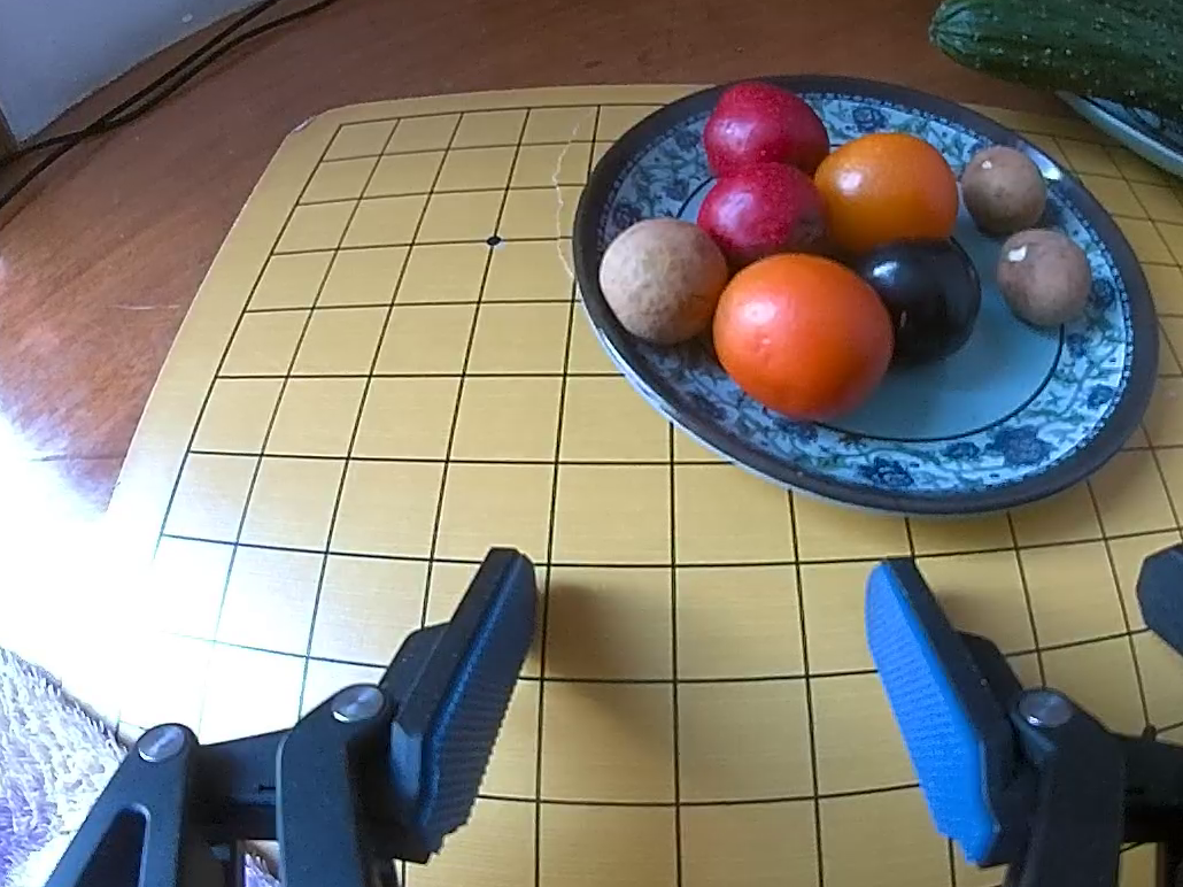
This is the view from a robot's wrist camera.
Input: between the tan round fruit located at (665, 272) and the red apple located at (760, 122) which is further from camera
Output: the red apple
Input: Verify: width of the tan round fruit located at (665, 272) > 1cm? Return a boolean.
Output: true
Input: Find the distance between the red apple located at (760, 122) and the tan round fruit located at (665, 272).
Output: 5.3cm
